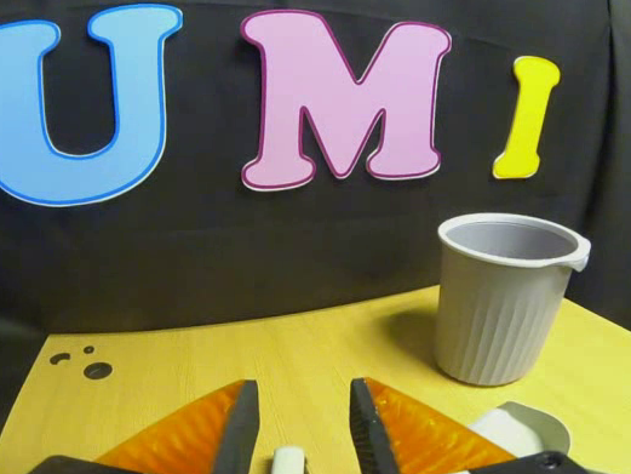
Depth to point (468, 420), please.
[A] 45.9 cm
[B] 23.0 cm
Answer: A
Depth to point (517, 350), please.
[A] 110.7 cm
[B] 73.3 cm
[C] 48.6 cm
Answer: C
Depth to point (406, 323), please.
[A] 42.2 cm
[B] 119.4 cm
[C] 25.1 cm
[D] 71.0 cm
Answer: D
